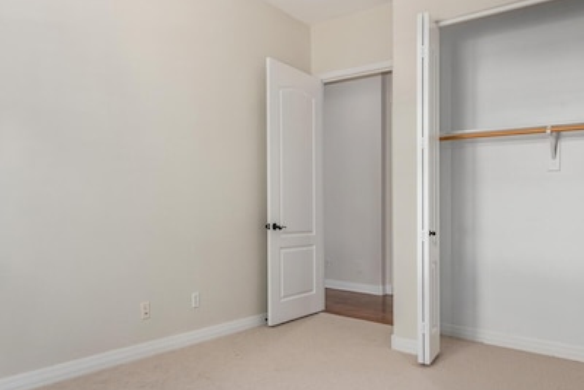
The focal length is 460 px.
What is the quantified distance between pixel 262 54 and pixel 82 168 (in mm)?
2085

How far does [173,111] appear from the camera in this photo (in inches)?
134

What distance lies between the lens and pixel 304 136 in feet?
14.5

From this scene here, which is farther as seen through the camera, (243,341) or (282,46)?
(282,46)

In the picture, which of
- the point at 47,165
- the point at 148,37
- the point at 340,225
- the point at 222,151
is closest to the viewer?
the point at 47,165

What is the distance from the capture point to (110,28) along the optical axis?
2.98 meters

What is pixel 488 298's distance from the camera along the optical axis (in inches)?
149

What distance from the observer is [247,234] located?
4.07 meters

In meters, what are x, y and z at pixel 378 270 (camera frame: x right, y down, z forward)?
(1.02, 0.91, 5.62)

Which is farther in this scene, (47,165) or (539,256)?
(539,256)

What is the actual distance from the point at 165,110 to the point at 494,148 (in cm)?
256

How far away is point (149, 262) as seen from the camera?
10.6 ft

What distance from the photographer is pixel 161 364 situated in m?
3.05

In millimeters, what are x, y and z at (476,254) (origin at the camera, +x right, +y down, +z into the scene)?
(1471, 480, 3835)

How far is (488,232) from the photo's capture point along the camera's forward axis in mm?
3783

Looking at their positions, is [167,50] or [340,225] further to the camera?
[340,225]

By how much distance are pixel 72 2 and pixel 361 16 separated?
272 centimetres

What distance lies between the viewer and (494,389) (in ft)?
9.15

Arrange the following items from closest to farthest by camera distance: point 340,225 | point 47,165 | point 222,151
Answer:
point 47,165
point 222,151
point 340,225

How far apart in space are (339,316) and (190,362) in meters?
1.83

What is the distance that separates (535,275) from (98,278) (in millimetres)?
3128

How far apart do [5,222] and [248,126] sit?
2.17 meters

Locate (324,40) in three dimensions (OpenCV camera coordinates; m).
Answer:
(0.33, -1.60, 4.78)
